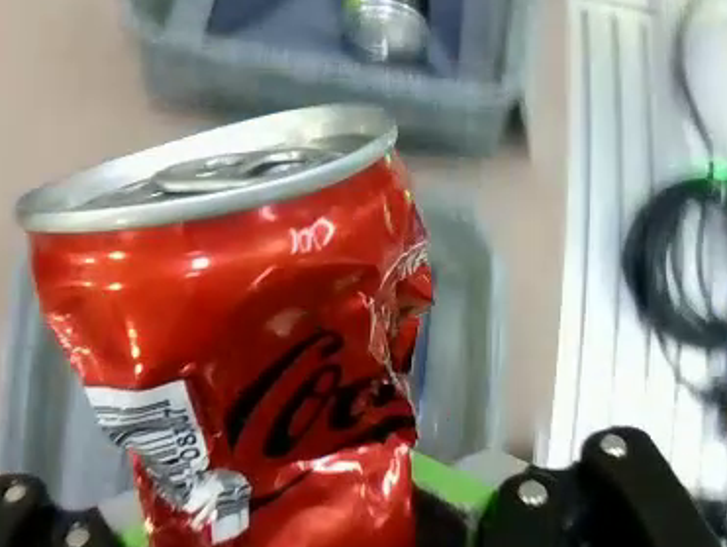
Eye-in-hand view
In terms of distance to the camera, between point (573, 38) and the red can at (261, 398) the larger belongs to point (573, 38).
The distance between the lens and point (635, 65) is 614 mm.
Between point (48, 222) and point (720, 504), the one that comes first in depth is point (48, 222).
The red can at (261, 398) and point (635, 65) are 613 mm apart.
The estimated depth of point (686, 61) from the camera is 583 mm.
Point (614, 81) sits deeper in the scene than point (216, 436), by 503 mm.
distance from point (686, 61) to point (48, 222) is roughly 622 mm
